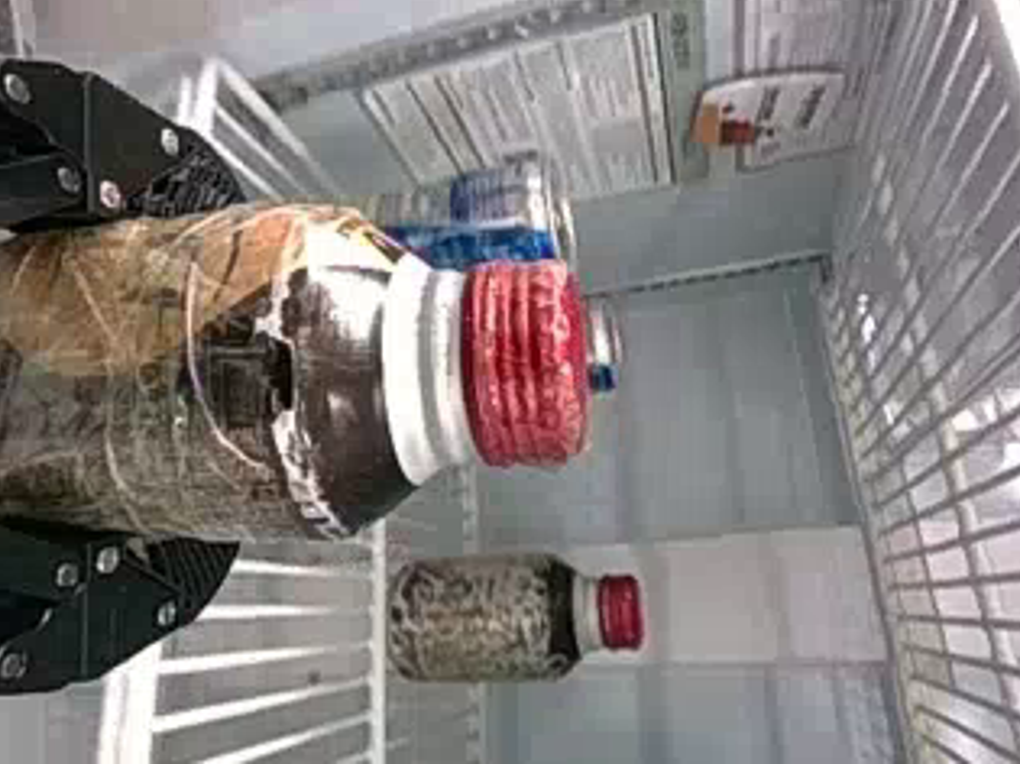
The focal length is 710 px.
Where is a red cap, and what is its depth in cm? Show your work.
Position in the image: (526, 377)
Endpoints: (526, 263), (526, 461)
Span in the image = 461 - 263 = 198 px
Physical span: about 3.5 cm
Distance = focal length * physical span / span in the image = 710 * 3.5 / 198 = 12.6 cm
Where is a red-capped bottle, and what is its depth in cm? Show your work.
Position in the image: (497, 616)
Endpoints: (391, 622), (644, 611)
Span in the image = sqrt((644 - 391)^2 + (622 - 611)^2) = 253 px
Physical span: about 12.9 cm
Distance = focal length * physical span / span in the image = 710 * 12.9 / 253 = 36.2 cm
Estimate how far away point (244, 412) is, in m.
0.117
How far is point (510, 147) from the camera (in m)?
0.382
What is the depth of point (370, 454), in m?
0.122
